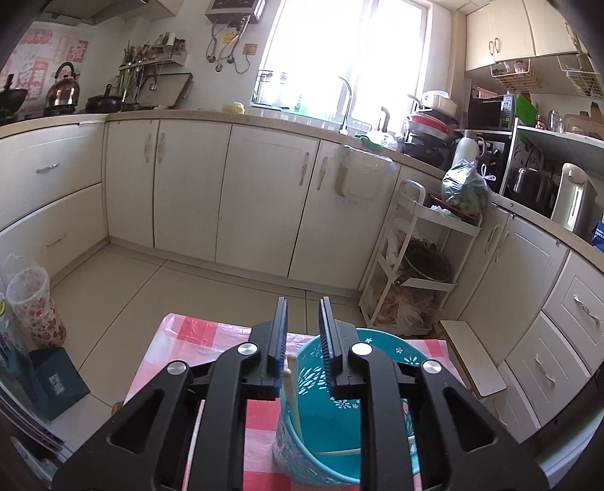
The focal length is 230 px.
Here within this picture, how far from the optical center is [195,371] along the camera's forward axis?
0.071 meters

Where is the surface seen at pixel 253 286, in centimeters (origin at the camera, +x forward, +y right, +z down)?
(115.5, -23.6, 20.6)

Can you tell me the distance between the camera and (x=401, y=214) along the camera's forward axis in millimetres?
890

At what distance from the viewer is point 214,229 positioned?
104.1 cm

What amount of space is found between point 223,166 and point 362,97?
3.509 feet

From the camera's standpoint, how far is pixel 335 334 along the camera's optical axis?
90 millimetres

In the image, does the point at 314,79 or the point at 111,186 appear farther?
the point at 314,79

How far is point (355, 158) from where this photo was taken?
782 mm

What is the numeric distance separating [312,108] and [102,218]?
4.787 feet

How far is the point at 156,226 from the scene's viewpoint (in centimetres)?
102.9

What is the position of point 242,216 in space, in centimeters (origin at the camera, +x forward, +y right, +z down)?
(101.1, -25.8, -13.1)

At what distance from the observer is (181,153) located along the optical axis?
2.893ft

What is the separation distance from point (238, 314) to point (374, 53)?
1844 mm

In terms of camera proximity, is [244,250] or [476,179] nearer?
[476,179]

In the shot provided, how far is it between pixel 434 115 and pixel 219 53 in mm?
1413

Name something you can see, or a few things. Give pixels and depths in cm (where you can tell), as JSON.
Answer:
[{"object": "teal cut-out bucket", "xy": [393, 340], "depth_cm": 18.2}, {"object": "white trolley rack", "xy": [429, 284], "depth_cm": 86.0}, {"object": "pale chopstick", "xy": [293, 397]}, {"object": "low white step", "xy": [471, 358], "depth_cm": 56.8}, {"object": "dark box", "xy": [56, 382]}]

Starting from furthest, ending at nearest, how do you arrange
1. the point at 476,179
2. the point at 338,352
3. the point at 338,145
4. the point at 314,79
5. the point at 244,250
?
1. the point at 314,79
2. the point at 244,250
3. the point at 338,145
4. the point at 476,179
5. the point at 338,352

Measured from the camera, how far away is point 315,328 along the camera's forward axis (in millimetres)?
986
